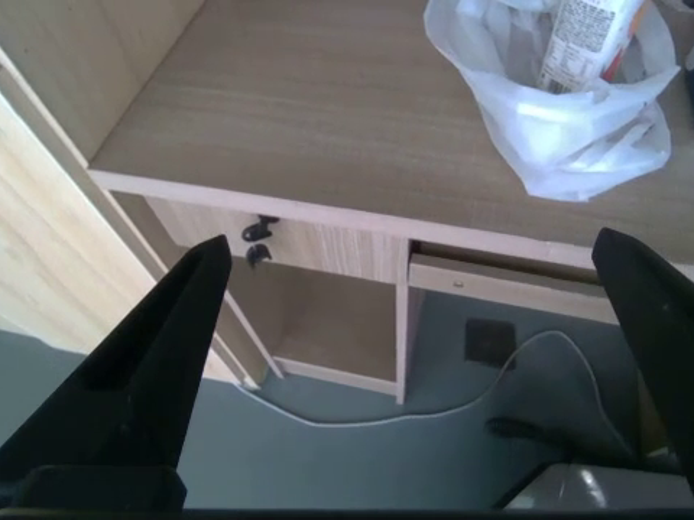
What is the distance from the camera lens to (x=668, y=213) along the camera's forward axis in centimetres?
37.1

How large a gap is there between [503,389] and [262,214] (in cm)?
70.0

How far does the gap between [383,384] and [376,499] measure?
0.681ft

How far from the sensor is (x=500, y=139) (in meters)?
0.396

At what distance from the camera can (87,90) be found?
0.435 metres

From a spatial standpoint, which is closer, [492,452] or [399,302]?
[399,302]

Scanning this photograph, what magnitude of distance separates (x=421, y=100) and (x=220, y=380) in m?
0.760

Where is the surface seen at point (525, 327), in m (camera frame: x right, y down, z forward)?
(0.387, 0.146, 1.007)

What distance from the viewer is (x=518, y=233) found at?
36.5cm

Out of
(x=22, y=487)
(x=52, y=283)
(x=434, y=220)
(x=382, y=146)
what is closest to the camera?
(x=22, y=487)

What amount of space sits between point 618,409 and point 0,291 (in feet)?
3.588

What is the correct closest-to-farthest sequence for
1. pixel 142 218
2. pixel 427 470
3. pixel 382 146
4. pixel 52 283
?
1. pixel 382 146
2. pixel 142 218
3. pixel 52 283
4. pixel 427 470

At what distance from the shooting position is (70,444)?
73 mm

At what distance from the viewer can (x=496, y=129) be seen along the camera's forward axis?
0.398m

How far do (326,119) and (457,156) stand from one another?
0.131m

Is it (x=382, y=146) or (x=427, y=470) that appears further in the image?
(x=427, y=470)

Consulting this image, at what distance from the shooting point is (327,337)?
0.917m

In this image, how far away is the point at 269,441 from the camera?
3.063ft

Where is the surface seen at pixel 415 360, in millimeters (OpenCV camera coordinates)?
(146, 213, 992)

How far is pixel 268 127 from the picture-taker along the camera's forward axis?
45.4cm

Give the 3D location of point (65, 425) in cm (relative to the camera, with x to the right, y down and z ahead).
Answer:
(-4.4, 2.6, 7.6)

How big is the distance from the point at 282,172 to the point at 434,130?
145mm

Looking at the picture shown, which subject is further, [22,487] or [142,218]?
[142,218]
